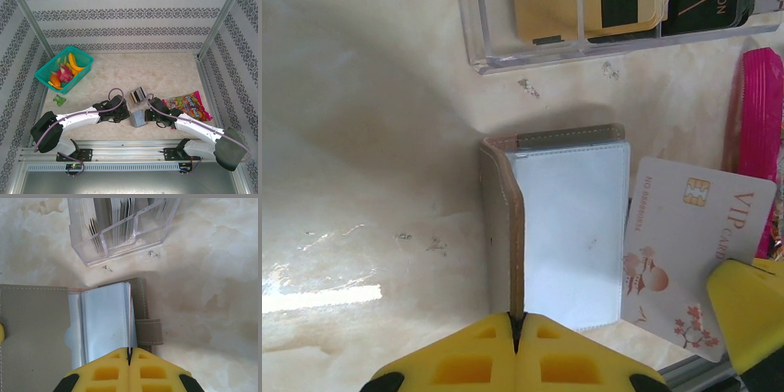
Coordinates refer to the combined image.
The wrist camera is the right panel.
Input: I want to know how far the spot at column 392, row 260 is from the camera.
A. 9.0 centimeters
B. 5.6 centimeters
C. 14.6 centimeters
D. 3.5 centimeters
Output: C
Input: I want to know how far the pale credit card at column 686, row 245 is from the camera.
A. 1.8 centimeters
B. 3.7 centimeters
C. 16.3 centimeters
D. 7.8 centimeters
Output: C
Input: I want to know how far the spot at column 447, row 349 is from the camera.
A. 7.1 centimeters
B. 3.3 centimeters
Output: A
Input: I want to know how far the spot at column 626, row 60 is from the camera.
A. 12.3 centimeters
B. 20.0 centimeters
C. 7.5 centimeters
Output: B
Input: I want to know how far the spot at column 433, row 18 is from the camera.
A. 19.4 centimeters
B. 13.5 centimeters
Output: B
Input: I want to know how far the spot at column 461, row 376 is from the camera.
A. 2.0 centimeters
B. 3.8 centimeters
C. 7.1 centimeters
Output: C
